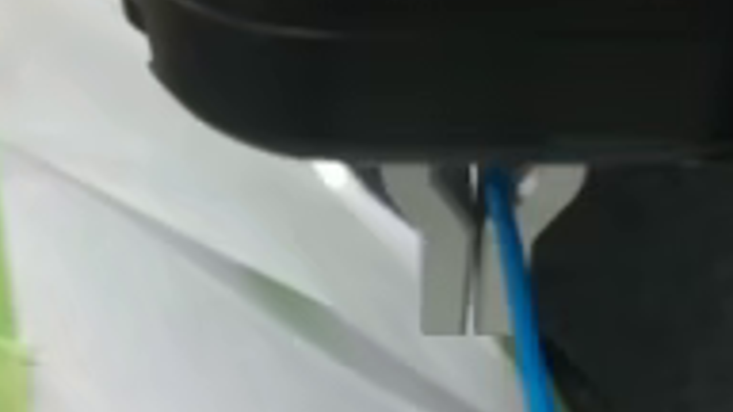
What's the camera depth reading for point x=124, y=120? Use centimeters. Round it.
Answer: 55 cm
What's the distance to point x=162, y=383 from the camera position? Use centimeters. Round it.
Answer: 39 cm
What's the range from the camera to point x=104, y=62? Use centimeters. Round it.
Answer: 59 cm
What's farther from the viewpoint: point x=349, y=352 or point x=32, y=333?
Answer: point x=349, y=352
